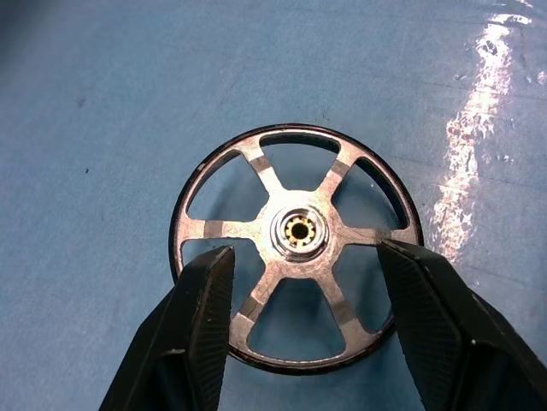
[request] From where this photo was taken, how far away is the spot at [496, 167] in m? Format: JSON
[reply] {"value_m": 0.135}
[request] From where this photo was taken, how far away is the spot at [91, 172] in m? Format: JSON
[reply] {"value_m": 0.192}
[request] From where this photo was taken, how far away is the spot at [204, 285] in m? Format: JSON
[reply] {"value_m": 0.076}
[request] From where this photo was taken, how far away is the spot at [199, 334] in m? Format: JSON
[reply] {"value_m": 0.067}
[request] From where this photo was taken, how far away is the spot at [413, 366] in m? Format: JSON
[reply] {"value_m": 0.084}
